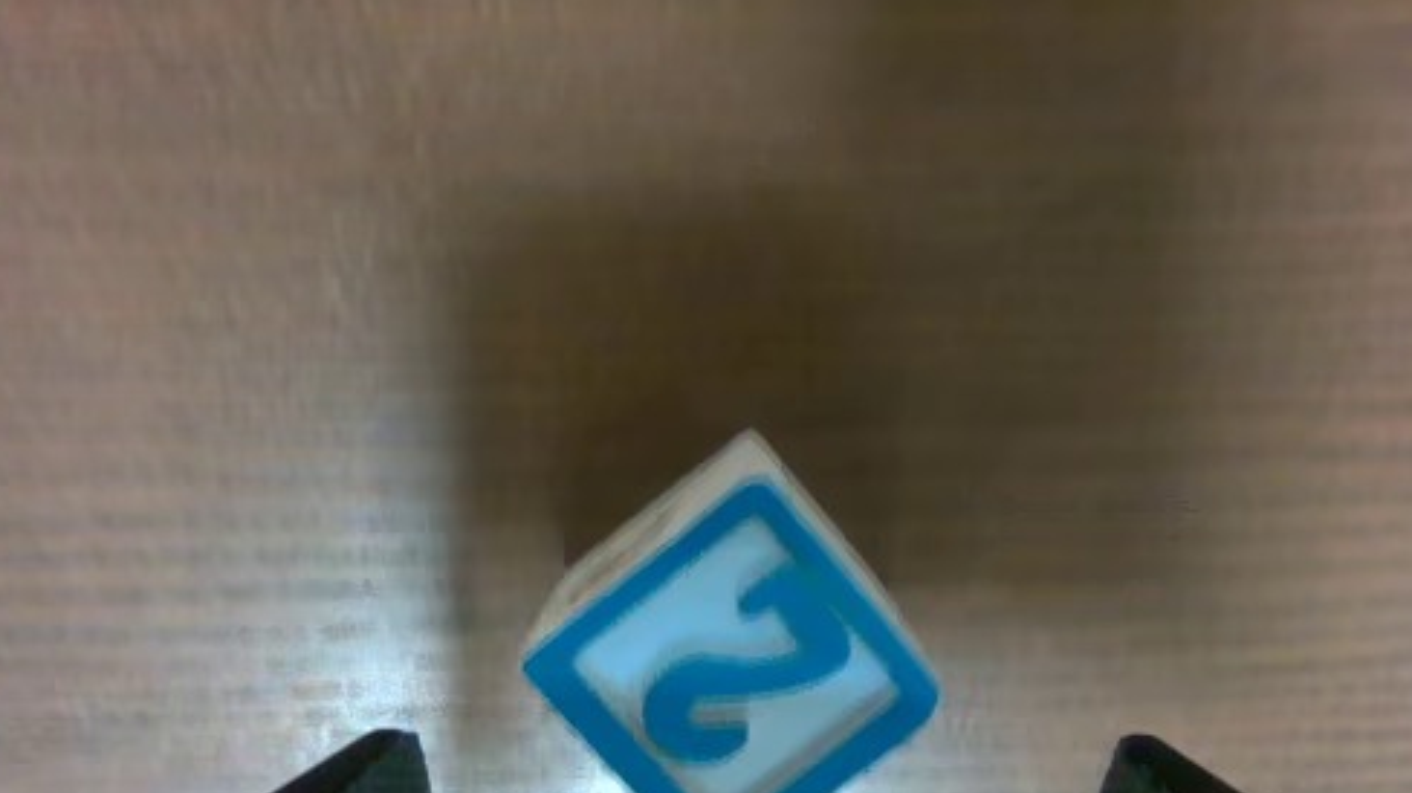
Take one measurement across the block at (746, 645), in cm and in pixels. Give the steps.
Actual span ~ 3.0 cm
Opposite edges: (602, 758), (858, 559)
Apparent span = sqrt((858 - 602)**2 + (758 - 559)**2) = 324 px
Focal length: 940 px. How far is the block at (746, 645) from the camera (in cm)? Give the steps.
Depth = focal length * actual span / apparent span = 940 * 3.0 / 324 = 8.7 cm
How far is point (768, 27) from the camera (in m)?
0.108
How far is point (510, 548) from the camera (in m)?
0.115
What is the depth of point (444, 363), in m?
0.112
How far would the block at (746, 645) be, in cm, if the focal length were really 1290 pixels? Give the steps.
Depth = focal length * actual span / apparent span = 1290 * 3.0 / 324 = 11.9 cm
